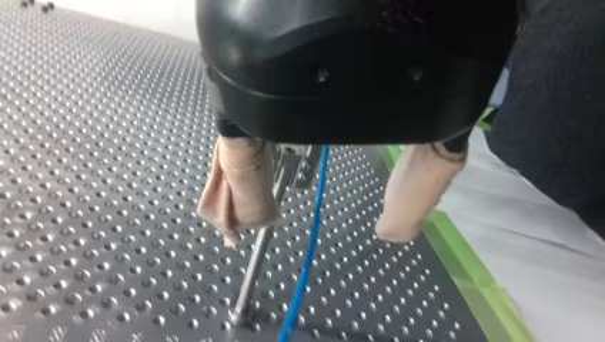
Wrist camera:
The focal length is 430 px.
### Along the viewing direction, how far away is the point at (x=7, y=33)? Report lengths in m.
It's 0.566 m away.

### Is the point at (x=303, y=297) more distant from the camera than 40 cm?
No

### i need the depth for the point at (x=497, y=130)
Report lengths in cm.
I'd say 87.6 cm.

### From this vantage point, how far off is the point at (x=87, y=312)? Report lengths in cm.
That's 25.3 cm.

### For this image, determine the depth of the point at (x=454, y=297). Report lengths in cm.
Looks like 37.0 cm.

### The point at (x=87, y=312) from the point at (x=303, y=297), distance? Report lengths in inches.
Just about 5.5 in.

